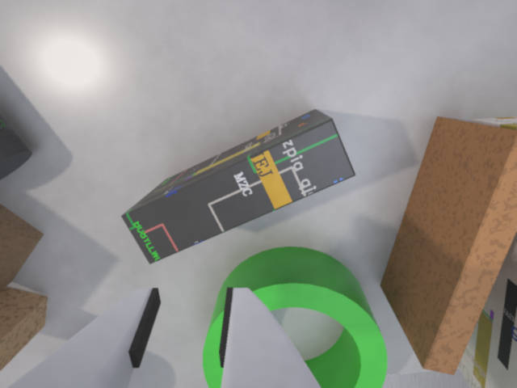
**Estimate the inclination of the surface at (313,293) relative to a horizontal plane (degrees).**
0

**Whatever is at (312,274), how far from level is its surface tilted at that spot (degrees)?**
90

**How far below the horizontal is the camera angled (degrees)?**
74

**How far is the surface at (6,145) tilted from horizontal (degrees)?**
75

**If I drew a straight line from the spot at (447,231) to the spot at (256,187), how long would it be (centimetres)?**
9.6

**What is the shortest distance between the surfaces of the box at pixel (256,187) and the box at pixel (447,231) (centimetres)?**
5.4

